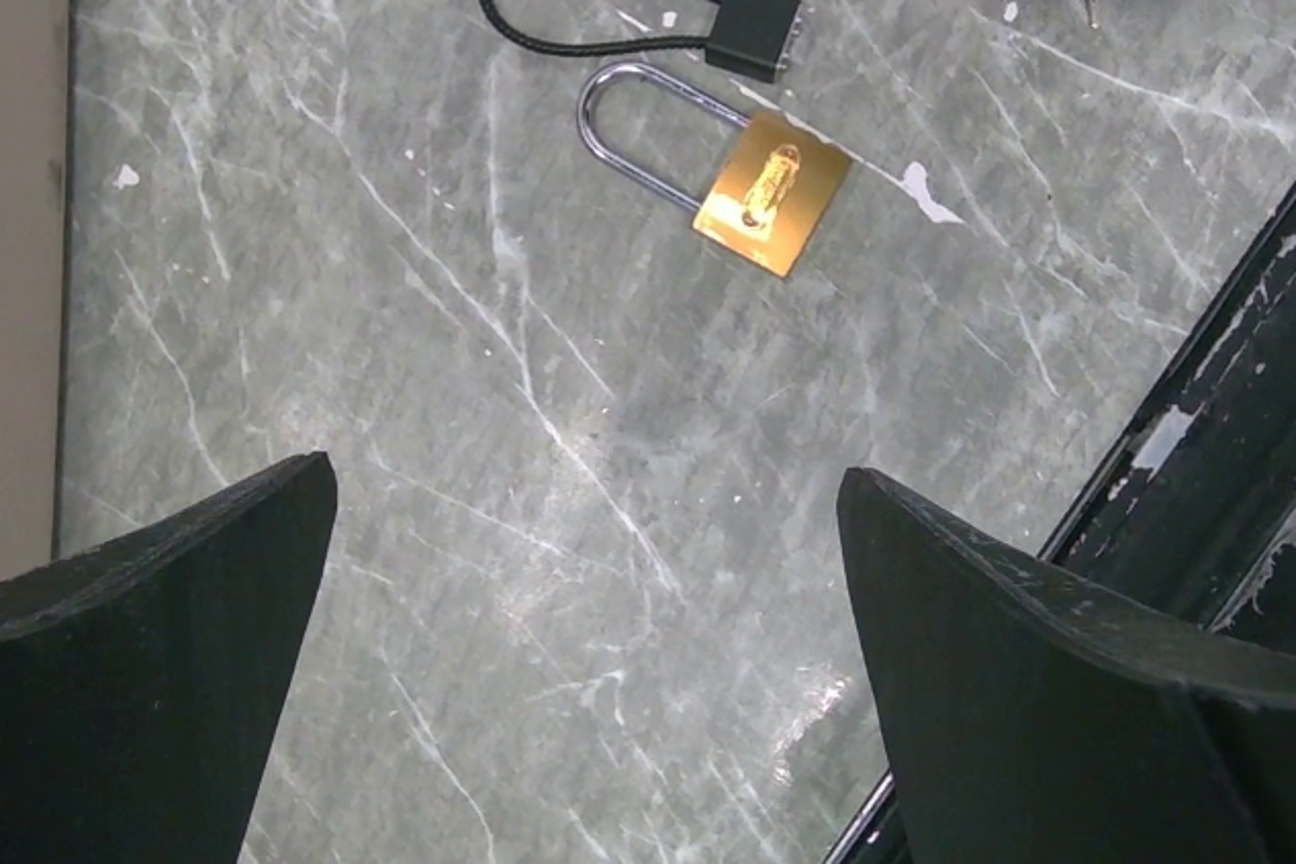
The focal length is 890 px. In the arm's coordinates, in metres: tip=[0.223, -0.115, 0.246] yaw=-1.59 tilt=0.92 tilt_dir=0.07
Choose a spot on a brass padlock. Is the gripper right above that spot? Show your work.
Brass padlock: pixel (769, 195)
Spot straight below the gripper: (671, 434)
Offset right in the picture ≈ 0.040 m
Offset up in the picture ≈ 0.100 m
Picture right, in the arm's axes = (cos(yaw), sin(yaw)) = (cos(-1.59), sin(-1.59)) = (-0.019, -1.000)
Picture up, in the arm's axes = (-sin(yaw), cos(yaw)) = (1.000, -0.019)
Move = offset right · picture right + offset up · picture up = 0.040 · (-0.019, -1.000) + 0.100 · (1.000, -0.019) = (0.099, -0.042) m
New position = tip + move = (0.223, -0.115) + (0.099, -0.042) = (0.322, -0.157) m
Length of the move = √(0.099² + (-0.042)²) = 0.108 m
Lined up (within 0.02 m)? 0.108 ≥ 0.02, so no
